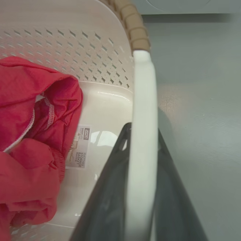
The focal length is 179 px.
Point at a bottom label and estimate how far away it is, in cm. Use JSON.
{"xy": [79, 147], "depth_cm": 22.4}
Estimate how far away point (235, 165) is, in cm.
20.3
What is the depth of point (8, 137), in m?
0.168
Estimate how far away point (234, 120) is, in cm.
21.1
